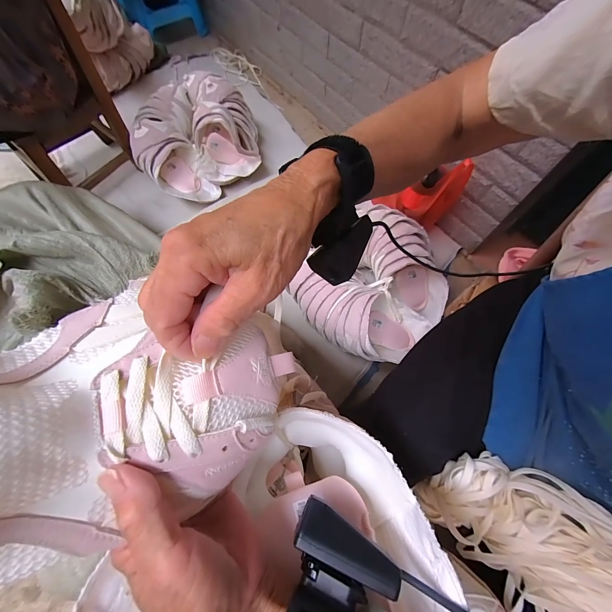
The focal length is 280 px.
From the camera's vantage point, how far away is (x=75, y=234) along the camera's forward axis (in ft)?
1.963

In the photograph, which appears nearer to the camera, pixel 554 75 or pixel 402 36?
pixel 554 75

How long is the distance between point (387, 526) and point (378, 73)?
95.5cm

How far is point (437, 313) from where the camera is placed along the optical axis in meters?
0.723

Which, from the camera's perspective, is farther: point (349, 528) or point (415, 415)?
point (415, 415)

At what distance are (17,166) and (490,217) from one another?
5.002 feet

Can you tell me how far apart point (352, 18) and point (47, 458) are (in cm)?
103.7

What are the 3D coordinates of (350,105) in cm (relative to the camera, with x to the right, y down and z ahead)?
(13.9, -63.5, 89.5)

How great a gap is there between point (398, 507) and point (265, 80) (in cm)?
151.6

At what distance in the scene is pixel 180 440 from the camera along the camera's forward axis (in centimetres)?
15.3

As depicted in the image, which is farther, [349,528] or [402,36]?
[402,36]

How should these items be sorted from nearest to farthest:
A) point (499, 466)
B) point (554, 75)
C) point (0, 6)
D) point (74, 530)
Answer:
point (74, 530) < point (554, 75) < point (499, 466) < point (0, 6)

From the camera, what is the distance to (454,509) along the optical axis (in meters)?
0.326

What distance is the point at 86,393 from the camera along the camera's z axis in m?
0.146

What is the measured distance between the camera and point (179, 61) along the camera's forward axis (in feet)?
4.097

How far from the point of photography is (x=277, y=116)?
1.093 meters

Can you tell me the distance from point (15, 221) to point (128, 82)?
2.960ft

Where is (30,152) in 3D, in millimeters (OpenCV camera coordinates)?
(-696, -389, 716)

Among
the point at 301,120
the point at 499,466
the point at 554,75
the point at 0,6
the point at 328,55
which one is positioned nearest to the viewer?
the point at 554,75

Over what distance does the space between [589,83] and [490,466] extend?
1.136ft

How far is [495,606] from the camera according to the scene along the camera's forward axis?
27.0cm

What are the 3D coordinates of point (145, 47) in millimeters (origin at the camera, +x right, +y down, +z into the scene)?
(-651, -1047, 1148)

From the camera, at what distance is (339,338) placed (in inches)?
24.69
